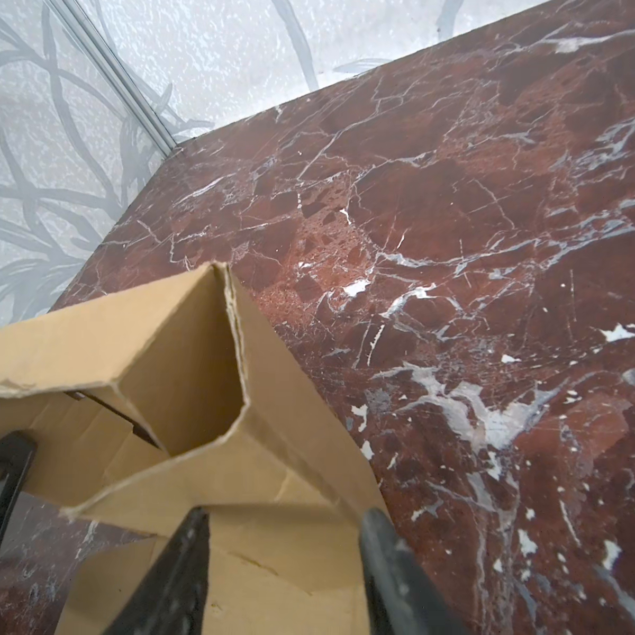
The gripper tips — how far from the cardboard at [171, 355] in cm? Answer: 5.0
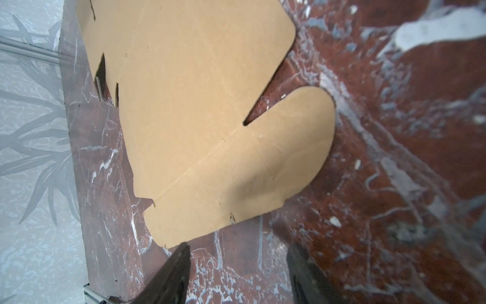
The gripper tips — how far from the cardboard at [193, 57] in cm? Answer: 13.2
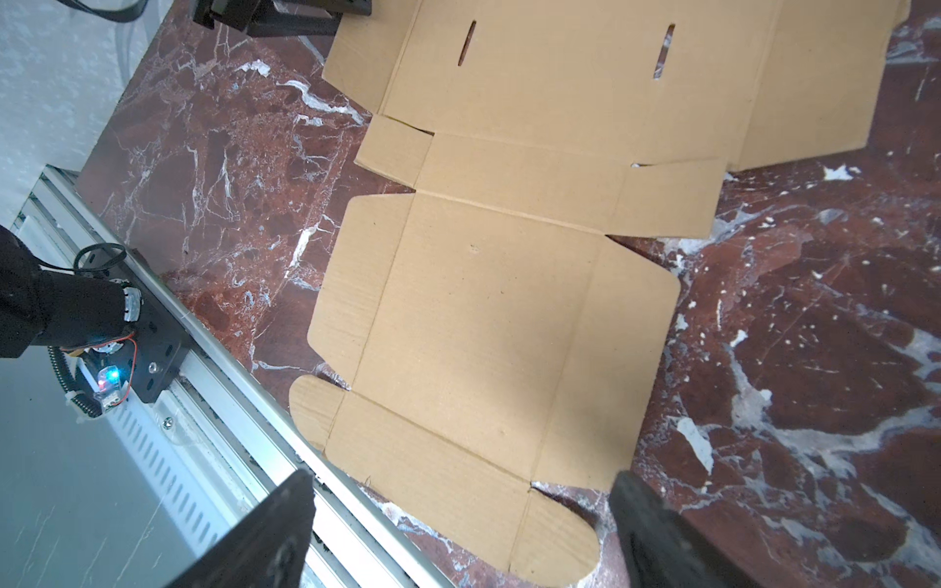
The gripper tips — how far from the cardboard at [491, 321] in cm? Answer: 14.0
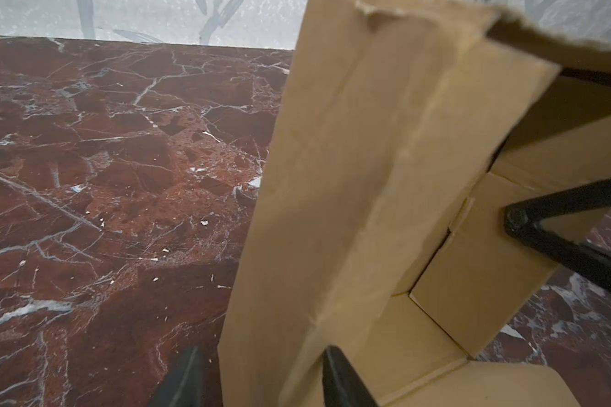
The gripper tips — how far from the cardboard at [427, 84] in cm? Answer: 8.4
